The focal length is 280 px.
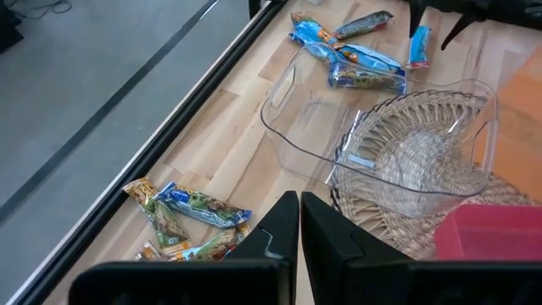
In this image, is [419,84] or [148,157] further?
[419,84]

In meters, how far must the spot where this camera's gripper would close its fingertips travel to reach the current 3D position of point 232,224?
0.264

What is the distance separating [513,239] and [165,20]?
224.8cm

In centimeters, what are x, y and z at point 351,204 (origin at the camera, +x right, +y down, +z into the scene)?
(10.6, 6.7, 37.4)

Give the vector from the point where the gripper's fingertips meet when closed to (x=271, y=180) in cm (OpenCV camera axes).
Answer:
(-1.3, 1.7, 29.6)

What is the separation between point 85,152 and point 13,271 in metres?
0.609

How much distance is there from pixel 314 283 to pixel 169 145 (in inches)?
16.13

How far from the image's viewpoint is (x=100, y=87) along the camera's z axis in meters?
1.702

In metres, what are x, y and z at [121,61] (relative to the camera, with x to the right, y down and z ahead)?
(-1.008, -0.622, 1.805)

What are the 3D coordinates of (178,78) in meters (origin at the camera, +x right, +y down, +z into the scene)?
(-0.587, -0.474, 1.688)

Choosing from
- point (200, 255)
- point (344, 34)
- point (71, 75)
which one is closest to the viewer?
point (200, 255)

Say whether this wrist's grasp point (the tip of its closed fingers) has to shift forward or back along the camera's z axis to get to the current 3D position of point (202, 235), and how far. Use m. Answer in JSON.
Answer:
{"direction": "forward", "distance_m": 0.258}

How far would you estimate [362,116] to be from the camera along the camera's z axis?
0.449m

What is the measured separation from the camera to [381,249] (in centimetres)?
6.2

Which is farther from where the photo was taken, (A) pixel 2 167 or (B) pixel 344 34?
(A) pixel 2 167

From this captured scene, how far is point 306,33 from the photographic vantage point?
533mm

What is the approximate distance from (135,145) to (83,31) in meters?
1.188

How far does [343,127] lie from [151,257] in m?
0.332

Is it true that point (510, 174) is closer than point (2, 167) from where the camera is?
Yes

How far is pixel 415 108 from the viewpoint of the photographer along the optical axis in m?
0.449

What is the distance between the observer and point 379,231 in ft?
1.161

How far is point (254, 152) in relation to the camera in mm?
431

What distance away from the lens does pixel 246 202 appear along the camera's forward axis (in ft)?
1.282

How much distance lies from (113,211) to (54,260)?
0.285 ft

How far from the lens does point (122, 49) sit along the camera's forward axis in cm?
186.2

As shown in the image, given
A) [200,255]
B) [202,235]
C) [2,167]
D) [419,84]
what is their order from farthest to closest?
1. [2,167]
2. [419,84]
3. [202,235]
4. [200,255]

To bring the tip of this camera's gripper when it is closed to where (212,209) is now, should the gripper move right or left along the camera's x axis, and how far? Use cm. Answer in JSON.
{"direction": "left", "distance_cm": 9.0}
